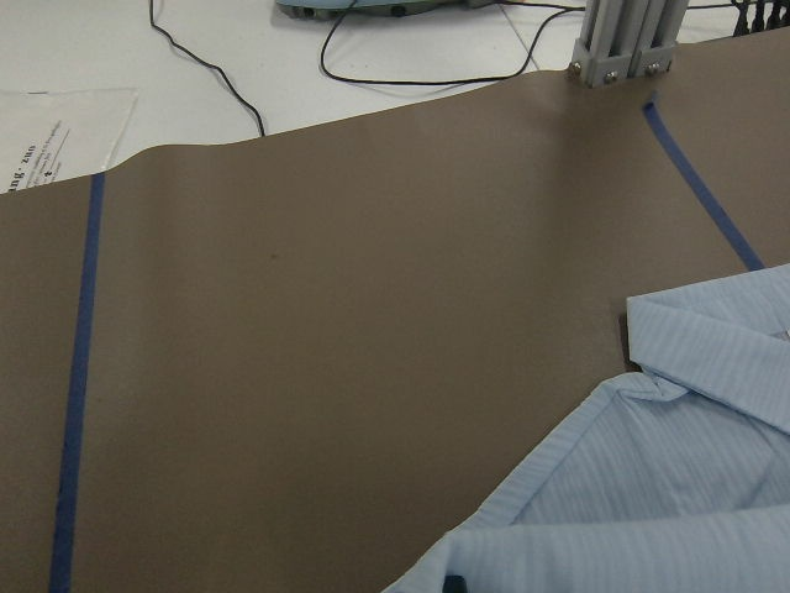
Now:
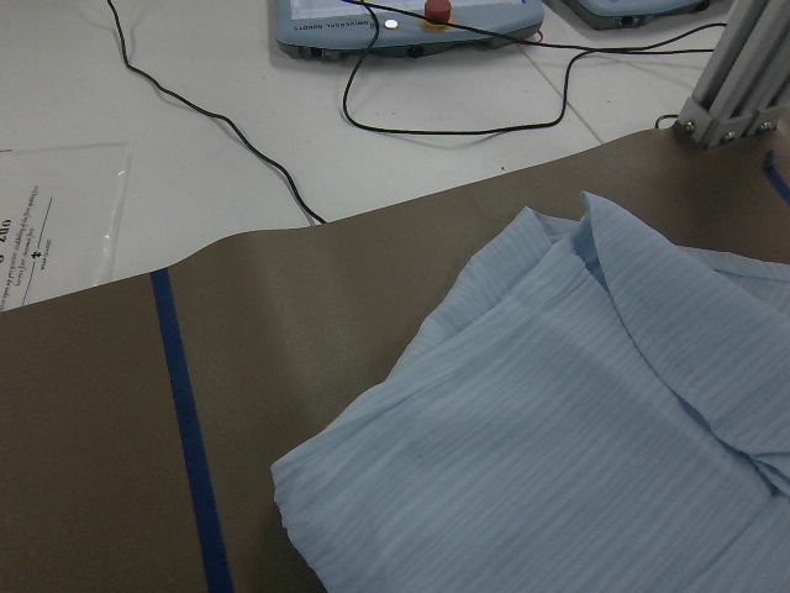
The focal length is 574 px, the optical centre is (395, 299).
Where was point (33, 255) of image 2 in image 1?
[46, 173]
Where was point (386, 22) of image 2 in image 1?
out of view
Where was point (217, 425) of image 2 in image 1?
[108, 283]
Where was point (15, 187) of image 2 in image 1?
[44, 121]
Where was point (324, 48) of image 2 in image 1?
[314, 8]
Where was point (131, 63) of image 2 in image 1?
[155, 22]
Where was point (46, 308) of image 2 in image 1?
[13, 195]
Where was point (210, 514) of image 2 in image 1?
[85, 342]
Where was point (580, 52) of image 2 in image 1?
[557, 11]
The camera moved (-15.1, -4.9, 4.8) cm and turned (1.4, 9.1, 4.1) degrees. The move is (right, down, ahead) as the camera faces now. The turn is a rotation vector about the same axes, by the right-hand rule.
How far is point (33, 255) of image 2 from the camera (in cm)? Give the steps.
In image 1: (46, 173)
Lens distortion: small
With the camera's turn undone = (46, 173) rotated by (-1.4, -9.1, -4.1) degrees = (-100, 205)
Shift in x = -100 - 33 = -133 px
Pixels from centre = -100 - 395 = -495 px
Depth = (focal length × move right - pixels from centre × move ahead) / shift = (574 × (-15.1) - (-495) × 4.8) / (-133) = (-8667.4 - (-2376)) / (-133) = -6291.4 / (-133) = 47.3 cm
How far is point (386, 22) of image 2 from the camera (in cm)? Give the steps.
In image 1: out of view, so can't triangulate
Depth by eye ≈ 61.6 cm
